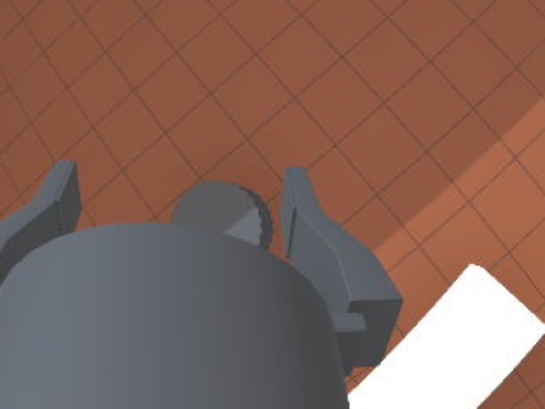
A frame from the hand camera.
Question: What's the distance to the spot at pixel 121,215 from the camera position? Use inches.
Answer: 11.8

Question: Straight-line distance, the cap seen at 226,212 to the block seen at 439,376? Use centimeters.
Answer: 12.6

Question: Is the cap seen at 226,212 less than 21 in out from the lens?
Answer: yes

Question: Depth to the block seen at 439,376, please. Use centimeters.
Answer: 23.3

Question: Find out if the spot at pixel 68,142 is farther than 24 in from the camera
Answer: no

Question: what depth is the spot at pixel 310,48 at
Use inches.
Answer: 11.2

